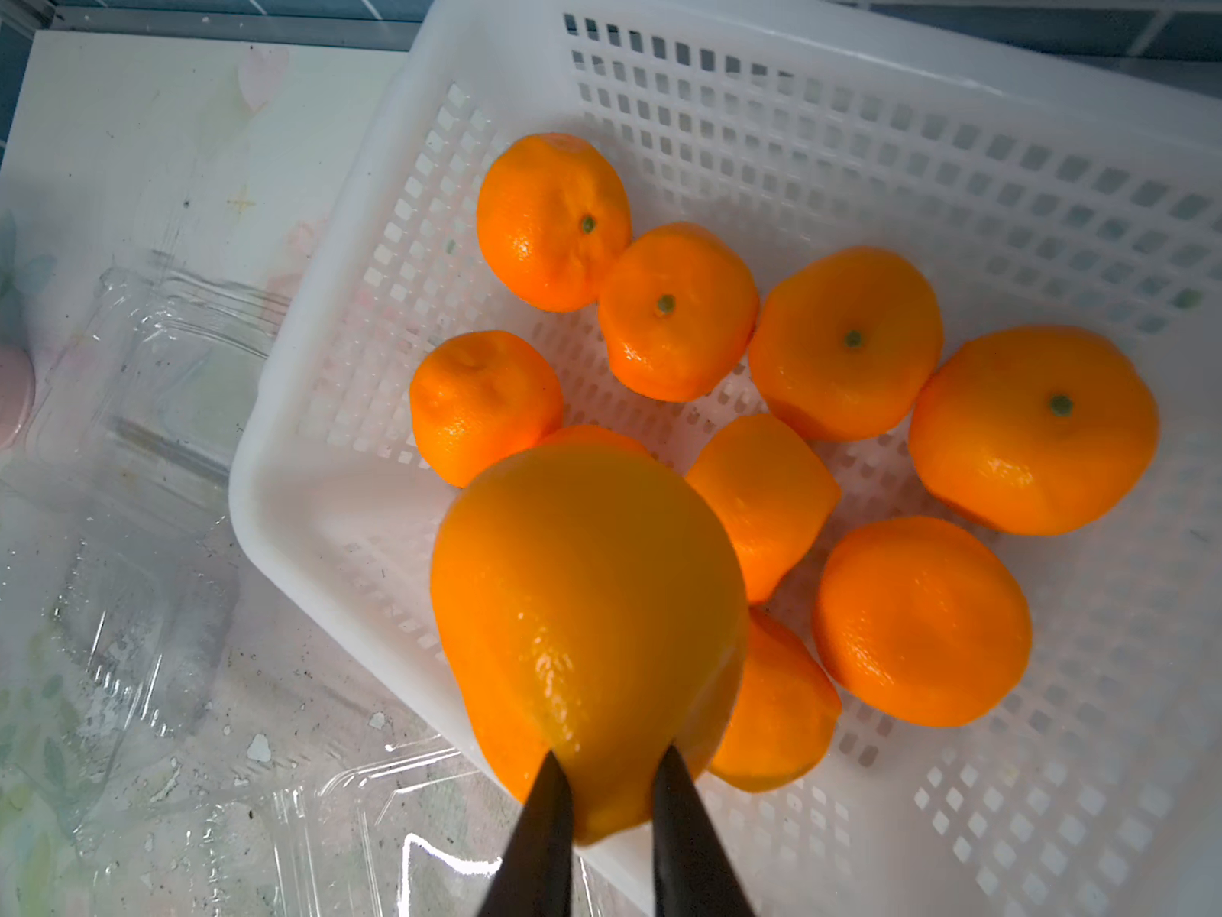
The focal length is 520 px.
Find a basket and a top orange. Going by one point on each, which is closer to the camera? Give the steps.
Basket: pixel (1093, 199), depth ≈ 16.8 cm
Top orange: pixel (554, 224), depth ≈ 23.6 cm
Compare the depths: 16.8 < 23.6
Answer: basket
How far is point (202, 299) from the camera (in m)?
0.416
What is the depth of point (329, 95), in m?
0.394
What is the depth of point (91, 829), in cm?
40.0
